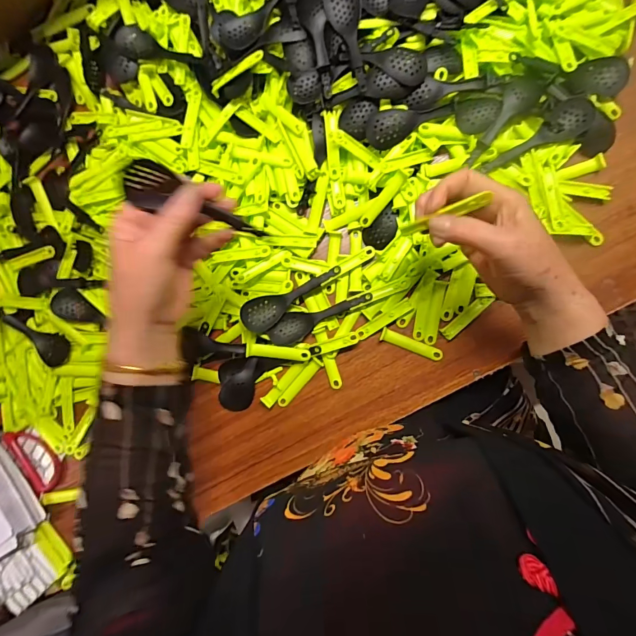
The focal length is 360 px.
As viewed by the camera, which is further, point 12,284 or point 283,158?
point 12,284

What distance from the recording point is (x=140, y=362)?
30.1 centimetres

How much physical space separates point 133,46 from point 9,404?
499 mm

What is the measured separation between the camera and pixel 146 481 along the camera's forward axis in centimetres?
31.3

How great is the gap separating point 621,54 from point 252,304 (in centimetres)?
50.8

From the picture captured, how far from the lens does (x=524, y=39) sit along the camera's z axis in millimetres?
395

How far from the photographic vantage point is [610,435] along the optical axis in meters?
0.310

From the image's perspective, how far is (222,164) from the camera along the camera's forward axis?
17.33 inches

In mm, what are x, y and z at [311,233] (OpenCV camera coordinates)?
(-8, -105, 443)

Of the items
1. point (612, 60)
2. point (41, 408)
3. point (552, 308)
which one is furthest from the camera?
point (41, 408)

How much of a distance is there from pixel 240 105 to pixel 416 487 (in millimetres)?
455

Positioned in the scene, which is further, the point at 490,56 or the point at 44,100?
the point at 44,100

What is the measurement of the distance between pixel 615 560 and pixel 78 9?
0.774m

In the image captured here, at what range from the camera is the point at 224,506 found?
45.0cm

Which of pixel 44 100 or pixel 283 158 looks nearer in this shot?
pixel 283 158

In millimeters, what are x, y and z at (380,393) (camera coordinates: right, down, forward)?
(76, 91, 434)

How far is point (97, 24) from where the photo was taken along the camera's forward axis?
1.517ft

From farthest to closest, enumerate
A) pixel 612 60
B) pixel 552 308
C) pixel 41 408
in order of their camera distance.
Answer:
pixel 41 408
pixel 612 60
pixel 552 308

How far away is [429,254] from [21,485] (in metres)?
0.615

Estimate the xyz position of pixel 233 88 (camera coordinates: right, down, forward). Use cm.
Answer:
(-10.3, -28.1, 43.8)

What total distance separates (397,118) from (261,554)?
43.9 centimetres

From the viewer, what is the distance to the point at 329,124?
0.421 m

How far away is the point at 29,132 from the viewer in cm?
49.1
